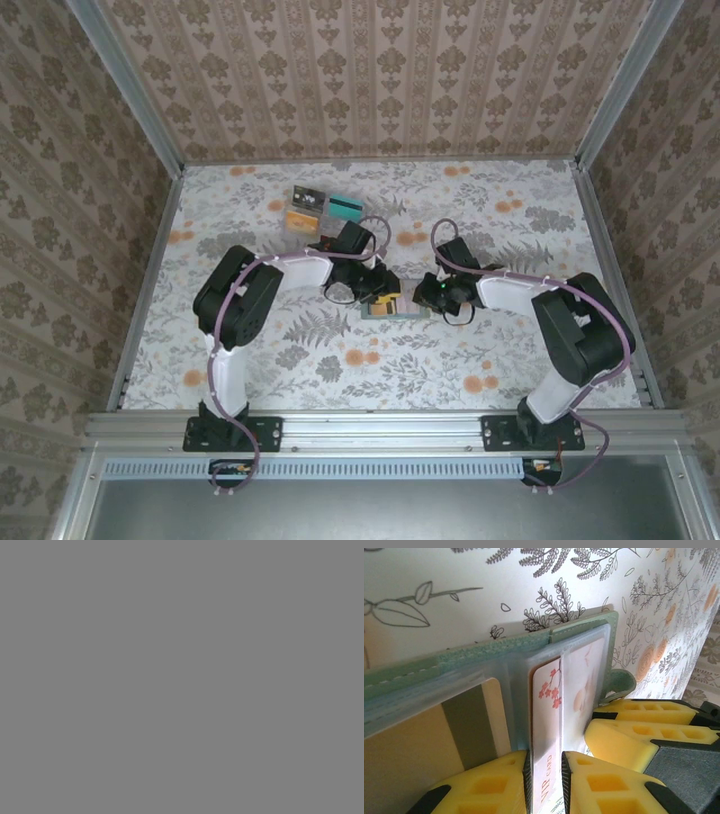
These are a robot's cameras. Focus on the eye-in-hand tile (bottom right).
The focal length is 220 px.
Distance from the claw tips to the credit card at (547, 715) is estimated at 22 mm.
